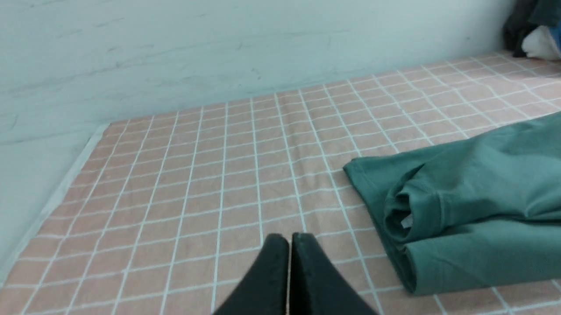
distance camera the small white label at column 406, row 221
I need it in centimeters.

Estimated at 36.1 centimeters.

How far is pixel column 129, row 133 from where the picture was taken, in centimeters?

The camera is 71.4 centimeters from pixel column 129, row 133.

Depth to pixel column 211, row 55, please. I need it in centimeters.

Somewhere near 72.9 centimeters.

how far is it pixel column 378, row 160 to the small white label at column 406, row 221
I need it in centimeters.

Just about 14.0 centimeters.

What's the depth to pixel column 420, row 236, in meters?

About 0.340 meters from the camera.

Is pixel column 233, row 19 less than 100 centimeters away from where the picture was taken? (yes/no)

Yes

